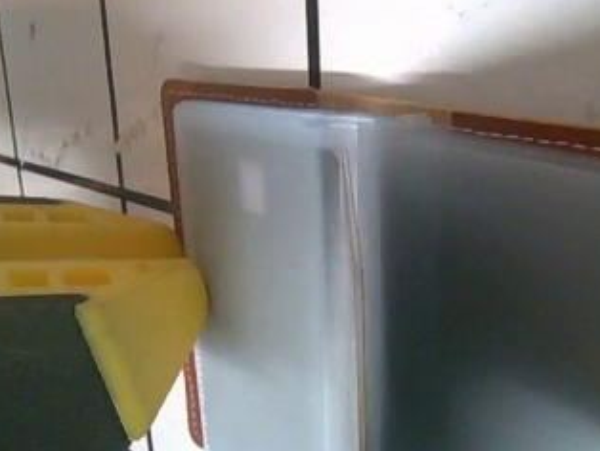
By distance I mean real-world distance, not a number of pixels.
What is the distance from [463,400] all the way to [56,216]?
0.121m

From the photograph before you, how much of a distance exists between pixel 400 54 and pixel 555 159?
0.041m

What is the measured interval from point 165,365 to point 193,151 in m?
0.051

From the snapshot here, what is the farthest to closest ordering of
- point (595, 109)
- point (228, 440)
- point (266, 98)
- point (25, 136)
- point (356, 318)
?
point (25, 136), point (228, 440), point (266, 98), point (356, 318), point (595, 109)

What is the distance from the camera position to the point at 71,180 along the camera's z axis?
275 mm

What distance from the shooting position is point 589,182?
101mm

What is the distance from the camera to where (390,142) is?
13.2 cm

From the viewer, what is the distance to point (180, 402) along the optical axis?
0.781 ft

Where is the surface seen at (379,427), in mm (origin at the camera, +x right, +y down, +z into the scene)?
(16, 40, 147)

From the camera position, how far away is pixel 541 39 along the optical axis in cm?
11.2

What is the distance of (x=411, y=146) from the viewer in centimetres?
12.8

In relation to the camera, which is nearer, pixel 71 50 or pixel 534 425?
pixel 534 425

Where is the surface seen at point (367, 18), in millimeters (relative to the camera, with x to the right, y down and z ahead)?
(13, -38, 141)

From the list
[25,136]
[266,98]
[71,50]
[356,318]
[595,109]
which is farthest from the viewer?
[25,136]

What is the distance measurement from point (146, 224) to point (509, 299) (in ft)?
0.372

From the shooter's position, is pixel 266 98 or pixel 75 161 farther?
pixel 75 161

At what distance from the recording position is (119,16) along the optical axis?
222 mm

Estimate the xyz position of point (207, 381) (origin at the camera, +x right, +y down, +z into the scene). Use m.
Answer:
(-0.024, 0.041, 0.199)

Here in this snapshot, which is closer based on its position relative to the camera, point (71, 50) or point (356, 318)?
point (356, 318)

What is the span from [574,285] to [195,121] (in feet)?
0.338

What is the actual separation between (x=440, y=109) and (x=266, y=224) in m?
0.050

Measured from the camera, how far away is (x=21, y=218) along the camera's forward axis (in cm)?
19.8

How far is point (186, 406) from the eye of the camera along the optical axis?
21.6cm
